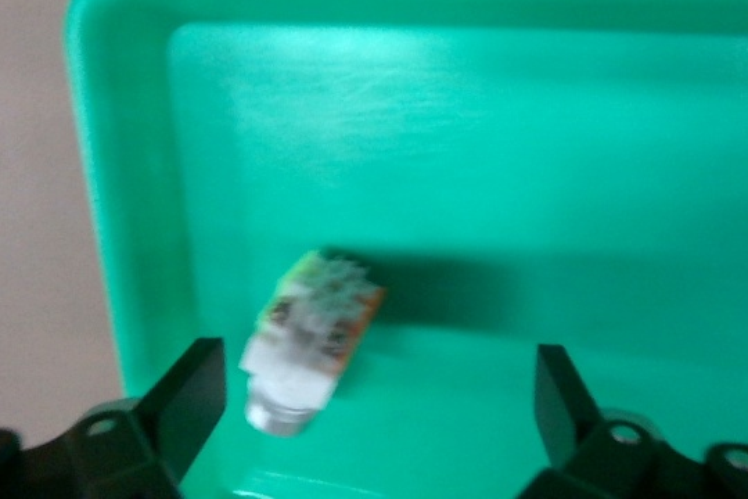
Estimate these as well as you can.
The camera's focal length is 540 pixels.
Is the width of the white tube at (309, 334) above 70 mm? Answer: No
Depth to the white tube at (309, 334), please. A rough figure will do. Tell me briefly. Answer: It's roughly 166 mm from the lens.
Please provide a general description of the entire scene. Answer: A shiny green tray with raised edges rests on a greyish-beige surface and holds one small, blurred object with white, green and orange areas and a pale, rounded end. The object casts a dark shadow to its right. Two black gripper fingers extend into view from the lower left and lower right.
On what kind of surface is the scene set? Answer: A plain greyish-beige surface.
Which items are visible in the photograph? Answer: A green plastic tray, a small multicoloured object with a pale cap-like end, and two black gripper fingers are visible.
